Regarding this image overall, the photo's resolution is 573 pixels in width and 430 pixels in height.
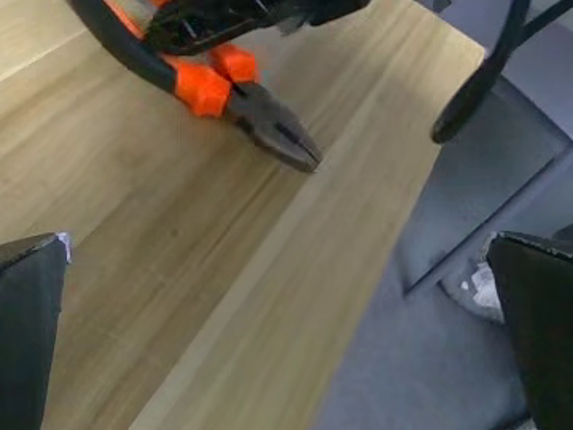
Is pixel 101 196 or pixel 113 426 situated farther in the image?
pixel 101 196

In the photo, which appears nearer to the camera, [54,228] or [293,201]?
[54,228]

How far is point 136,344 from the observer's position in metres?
0.226

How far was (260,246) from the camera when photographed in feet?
0.914

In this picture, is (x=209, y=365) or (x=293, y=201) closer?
(x=209, y=365)

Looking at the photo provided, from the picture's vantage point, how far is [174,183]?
10.93 inches

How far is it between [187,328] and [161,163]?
81 millimetres

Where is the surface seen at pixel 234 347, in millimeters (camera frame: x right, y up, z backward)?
(-20, -51, -243)

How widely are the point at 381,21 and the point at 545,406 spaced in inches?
15.56

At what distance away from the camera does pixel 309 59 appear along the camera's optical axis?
0.386 metres

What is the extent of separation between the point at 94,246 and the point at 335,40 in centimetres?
23.5

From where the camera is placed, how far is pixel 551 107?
3.038 ft

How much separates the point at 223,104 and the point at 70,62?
7.7 cm

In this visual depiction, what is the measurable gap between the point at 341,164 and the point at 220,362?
13.9cm

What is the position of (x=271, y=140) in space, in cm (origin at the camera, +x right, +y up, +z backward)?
(-0.8, 3.6, -30.8)

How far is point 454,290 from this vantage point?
4.153 feet

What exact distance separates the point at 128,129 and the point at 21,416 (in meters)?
0.219

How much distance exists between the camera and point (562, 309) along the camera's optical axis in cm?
8.9

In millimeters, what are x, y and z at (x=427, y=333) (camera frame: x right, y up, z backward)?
(261, -223, -1212)

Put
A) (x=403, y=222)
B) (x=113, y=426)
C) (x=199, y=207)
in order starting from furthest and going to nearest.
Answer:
1. (x=403, y=222)
2. (x=199, y=207)
3. (x=113, y=426)

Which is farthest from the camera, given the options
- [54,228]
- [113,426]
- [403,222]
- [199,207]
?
[403,222]

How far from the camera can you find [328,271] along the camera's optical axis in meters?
0.287

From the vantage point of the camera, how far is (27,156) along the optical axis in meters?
0.251
